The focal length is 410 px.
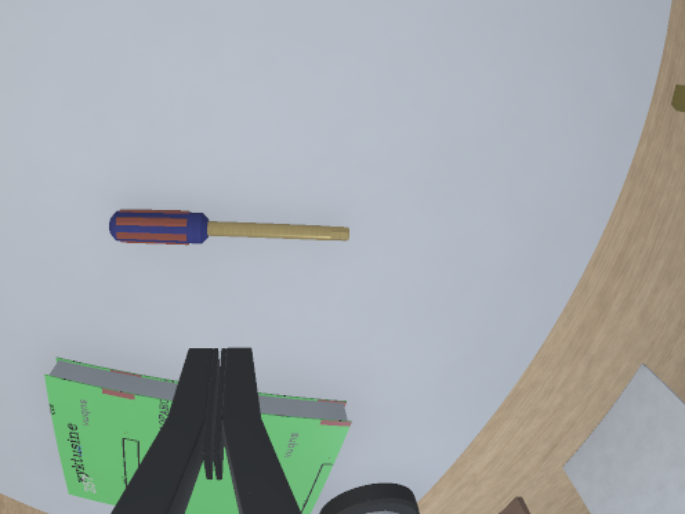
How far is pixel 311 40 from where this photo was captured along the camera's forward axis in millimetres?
185

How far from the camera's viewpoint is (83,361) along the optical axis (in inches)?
8.86

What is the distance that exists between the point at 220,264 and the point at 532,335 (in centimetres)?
22.5

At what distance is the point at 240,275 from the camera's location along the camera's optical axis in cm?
22.3

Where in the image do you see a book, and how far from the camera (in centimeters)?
(136, 408), 22.1 centimeters

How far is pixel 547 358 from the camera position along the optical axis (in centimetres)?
120.8

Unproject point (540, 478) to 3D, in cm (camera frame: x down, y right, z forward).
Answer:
(94.1, 91.8, 151.5)

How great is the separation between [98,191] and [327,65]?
0.449 ft

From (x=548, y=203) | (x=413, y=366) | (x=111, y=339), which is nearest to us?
(x=111, y=339)

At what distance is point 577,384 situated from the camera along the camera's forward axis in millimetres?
1303

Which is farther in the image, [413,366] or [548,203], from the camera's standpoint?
[413,366]

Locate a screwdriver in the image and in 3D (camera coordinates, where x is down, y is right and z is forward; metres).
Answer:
(199, 228), at (-0.014, -0.069, 0.193)

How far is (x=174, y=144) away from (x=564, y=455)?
6.216 ft

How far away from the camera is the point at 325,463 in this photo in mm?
265

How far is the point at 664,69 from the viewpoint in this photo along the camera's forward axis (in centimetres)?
93.0

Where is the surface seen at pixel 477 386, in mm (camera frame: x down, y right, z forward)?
(94, 104, 291)

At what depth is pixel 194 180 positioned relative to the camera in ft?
0.65

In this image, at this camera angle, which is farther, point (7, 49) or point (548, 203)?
point (548, 203)

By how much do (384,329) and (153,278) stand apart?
141 millimetres
